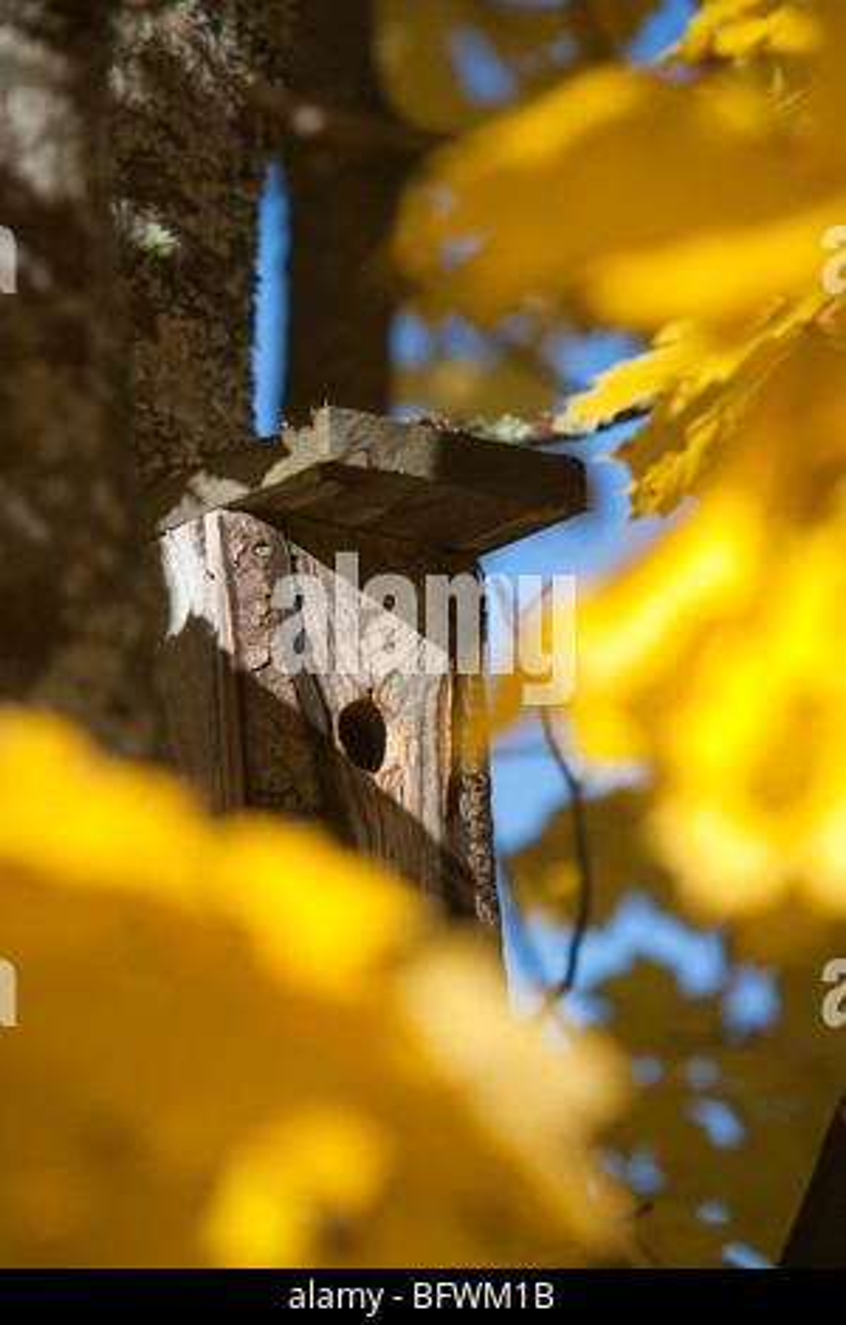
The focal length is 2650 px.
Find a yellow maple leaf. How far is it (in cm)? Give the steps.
Position in the image: (692, 398)
Opposite edges: (624, 460), (822, 291)
Apparent span = √((822 − 624)² + (460 − 291)²) = 260 px
True span ≈ 11.5 cm
Depth = focal length × true span ÷ apparent span = 2650 × 11.5 ÷ 260 = 117.2 cm
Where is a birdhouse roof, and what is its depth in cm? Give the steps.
Position in the image: (384, 480)
Opposite edges: (153, 491), (582, 491)
Apparent span = 582 − 153 = 429 px
True span ≈ 20.6 cm
Depth = focal length × true span ÷ apparent span = 2650 × 20.6 ÷ 429 = 127.2 cm
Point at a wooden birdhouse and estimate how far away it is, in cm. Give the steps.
Position in the image: (351, 635)
Opposite edges: (339, 410), (362, 849)
Apparent span = √((362 − 339)² + (849 − 410)²) = 440 px
True span ≈ 21.4 cm
Depth = focal length × true span ÷ apparent span = 2650 × 21.4 ÷ 440 = 128.9 cm
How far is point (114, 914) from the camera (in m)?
0.82
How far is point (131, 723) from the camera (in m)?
0.91
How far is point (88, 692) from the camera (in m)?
0.91
